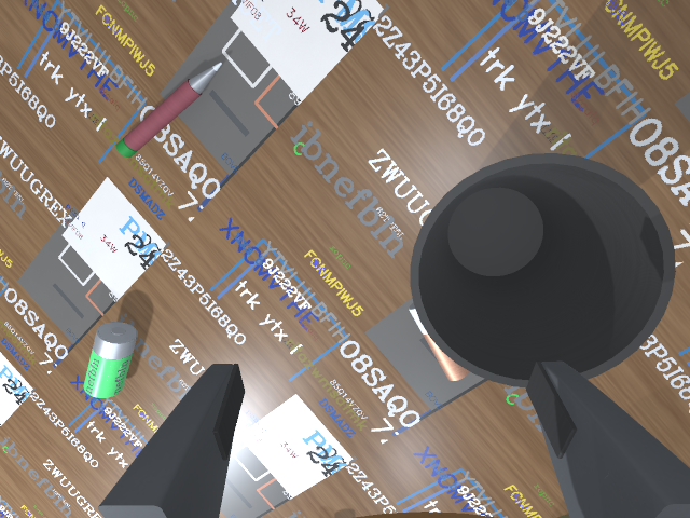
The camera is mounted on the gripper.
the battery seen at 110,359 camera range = 27.0 cm.
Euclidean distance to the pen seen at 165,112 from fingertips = 21.0 cm.
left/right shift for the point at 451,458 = 5.8 cm right.
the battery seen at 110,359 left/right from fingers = 17.6 cm left.
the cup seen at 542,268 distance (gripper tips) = 12.6 cm.
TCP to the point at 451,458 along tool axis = 6.6 cm.
